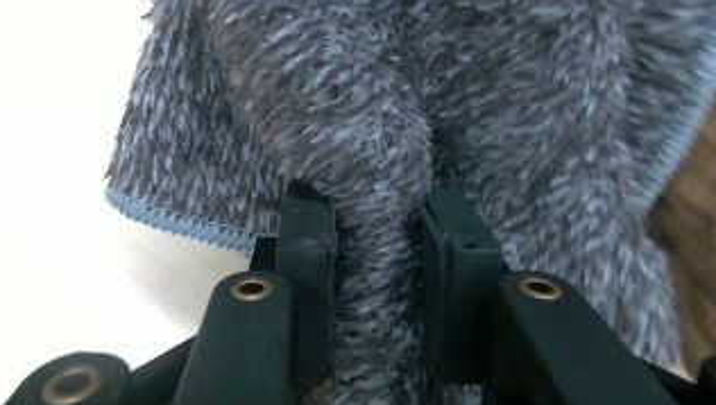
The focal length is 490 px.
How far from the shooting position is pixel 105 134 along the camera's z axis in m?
0.144

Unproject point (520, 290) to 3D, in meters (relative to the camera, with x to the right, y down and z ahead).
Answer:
(0.022, 0.012, 0.071)

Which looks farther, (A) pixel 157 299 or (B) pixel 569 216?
(A) pixel 157 299

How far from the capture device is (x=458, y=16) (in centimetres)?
9.0

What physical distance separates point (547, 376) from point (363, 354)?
3.5 cm

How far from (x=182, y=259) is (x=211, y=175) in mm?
57

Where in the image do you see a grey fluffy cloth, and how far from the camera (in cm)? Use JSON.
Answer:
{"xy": [436, 53], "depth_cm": 9.2}

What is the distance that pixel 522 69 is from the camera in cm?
9.1

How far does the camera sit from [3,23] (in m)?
0.144

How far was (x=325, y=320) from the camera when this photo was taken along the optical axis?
75 mm

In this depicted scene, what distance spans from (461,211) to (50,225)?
0.117 metres

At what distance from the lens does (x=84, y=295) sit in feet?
0.442

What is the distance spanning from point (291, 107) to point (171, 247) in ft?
0.256

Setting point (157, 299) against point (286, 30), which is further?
point (157, 299)

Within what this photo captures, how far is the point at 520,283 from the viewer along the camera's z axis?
0.072m

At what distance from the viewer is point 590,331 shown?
0.207 ft

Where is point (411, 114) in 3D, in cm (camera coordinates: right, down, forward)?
(0.9, -1.6, 8.9)
